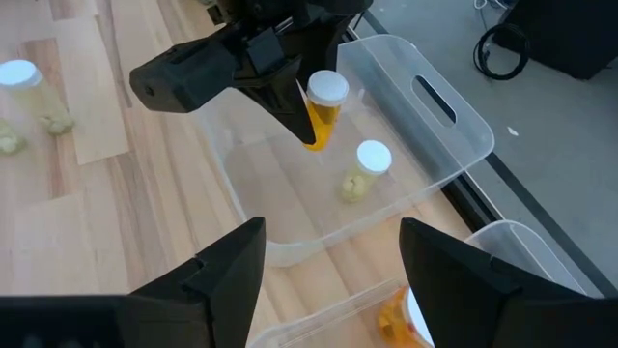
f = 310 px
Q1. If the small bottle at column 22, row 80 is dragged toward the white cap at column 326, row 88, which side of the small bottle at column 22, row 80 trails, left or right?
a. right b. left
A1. b. left

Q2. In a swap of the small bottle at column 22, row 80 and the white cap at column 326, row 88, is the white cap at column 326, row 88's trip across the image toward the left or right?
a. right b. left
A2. b. left

